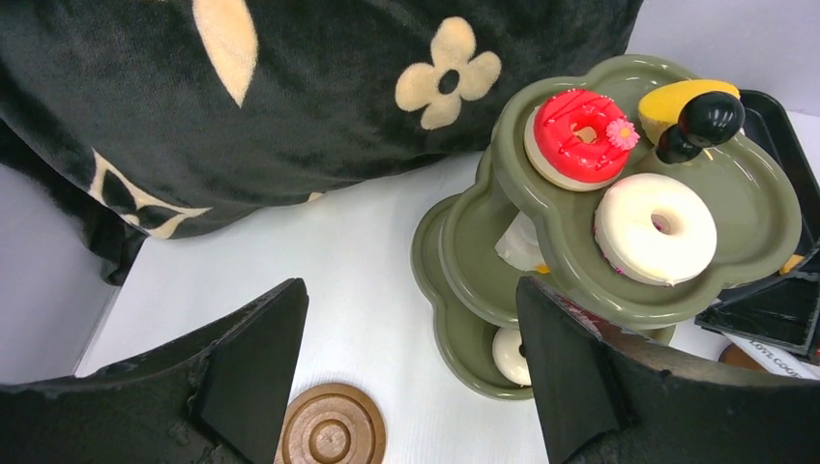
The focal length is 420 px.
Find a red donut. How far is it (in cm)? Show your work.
Location: (582, 163)
Edge pixels: (544, 104), (616, 177)
Size in the image = sqrt((616 - 544)**2 + (177 - 104)**2) = 103 px
True size ~ 6.5 cm
Distance from the camera = focal length * true size / size in the image = 420 * 6.5 / 103 = 26.5 cm
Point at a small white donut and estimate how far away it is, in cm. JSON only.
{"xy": [511, 362], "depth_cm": 43.1}
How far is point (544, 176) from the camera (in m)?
0.26
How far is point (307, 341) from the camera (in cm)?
45.5
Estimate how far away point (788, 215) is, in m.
0.27
